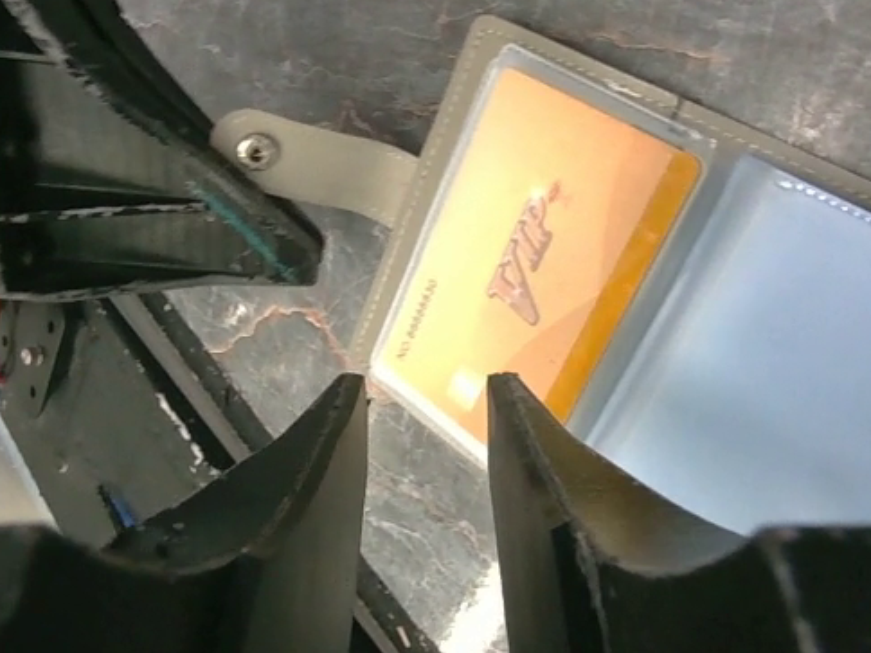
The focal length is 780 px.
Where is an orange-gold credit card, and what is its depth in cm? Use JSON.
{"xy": [567, 193], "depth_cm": 17.7}
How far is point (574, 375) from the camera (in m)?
0.179
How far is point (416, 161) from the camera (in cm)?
21.2
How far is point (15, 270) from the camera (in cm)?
19.3
